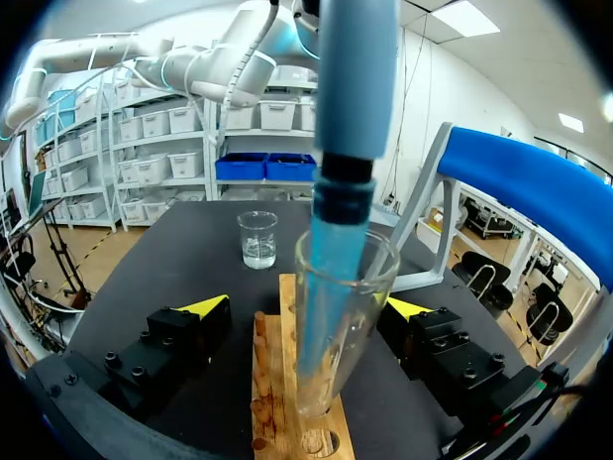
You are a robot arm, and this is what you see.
Is pixel (164,247) nearer to the camera than pixel (257,127), or the other way round?
pixel (164,247)
How far do you reckon pixel (413,146) is from pixel (147,289) (cm)?
280
farther from camera: pixel (147,289) or pixel (413,146)?
pixel (413,146)
what depth is pixel (288,93) at
Give it in cm.
170
How far off is pixel (288,93) from pixel (235,305) (cm)?
202
Along the viewing direction, how far away is pixel (235,305) (cm)?
27
